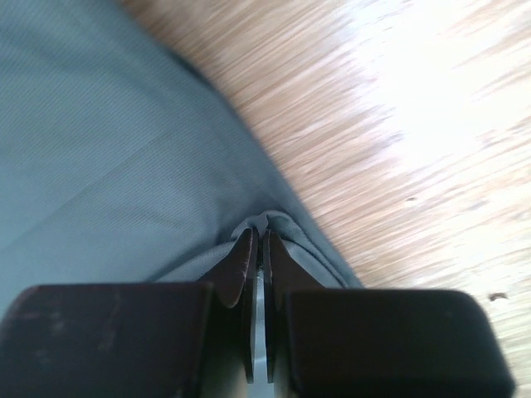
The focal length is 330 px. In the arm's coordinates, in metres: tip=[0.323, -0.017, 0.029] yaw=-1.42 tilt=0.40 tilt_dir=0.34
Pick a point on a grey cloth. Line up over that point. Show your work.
Grey cloth: pixel (135, 177)
Going straight down, the gripper lands at: (263, 220)
Offset right in the picture ≈ -0.064 m
Offset up in the picture ≈ 0.021 m
Picture right, in the arm's axes = (cos(yaw), sin(yaw)) = (cos(-1.42), sin(-1.42)) = (0.150, -0.989)
Picture up, in the arm's axes = (-sin(yaw), cos(yaw)) = (0.989, 0.150)
Move = offset right × picture right + offset up × picture up = -0.064 × (0.150, -0.989) + 0.021 × (0.989, 0.150) = (0.011, 0.066) m
New position = tip + move = (0.323, -0.017) + (0.011, 0.066) = (0.334, 0.049) m
Distance to move = √(0.011² + 0.066²) = 0.067 m
Lined up already (within 0.02 m)? 0.067 ≥ 0.02, so no
